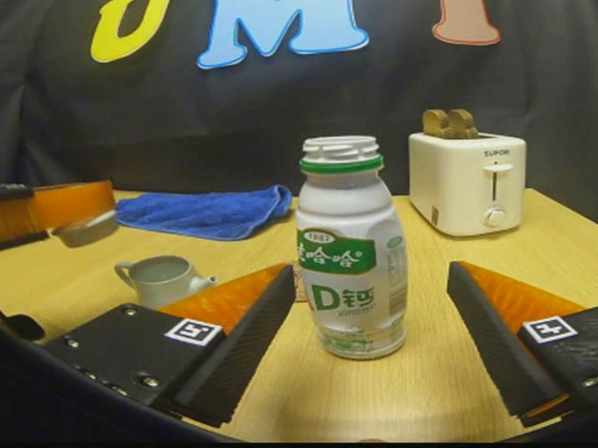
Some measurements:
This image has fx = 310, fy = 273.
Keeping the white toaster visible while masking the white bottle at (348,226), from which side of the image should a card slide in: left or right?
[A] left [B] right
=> A
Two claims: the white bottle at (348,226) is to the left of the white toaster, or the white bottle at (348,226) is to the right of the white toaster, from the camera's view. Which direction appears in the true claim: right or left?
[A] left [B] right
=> A
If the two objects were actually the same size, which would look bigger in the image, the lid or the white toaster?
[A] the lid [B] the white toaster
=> A
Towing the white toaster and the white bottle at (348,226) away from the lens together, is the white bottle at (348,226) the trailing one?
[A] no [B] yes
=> B
